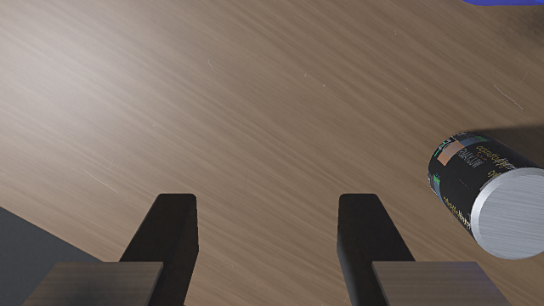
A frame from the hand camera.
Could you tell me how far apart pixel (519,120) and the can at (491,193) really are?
13.4 centimeters
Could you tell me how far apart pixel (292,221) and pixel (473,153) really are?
17.9 centimeters
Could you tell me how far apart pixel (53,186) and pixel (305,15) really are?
28.9 centimeters
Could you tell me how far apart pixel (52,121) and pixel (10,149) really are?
5.1 centimeters
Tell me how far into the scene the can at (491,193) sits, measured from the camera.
33.2 centimeters
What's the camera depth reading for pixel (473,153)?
38.0 centimeters
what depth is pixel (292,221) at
46.1 centimeters
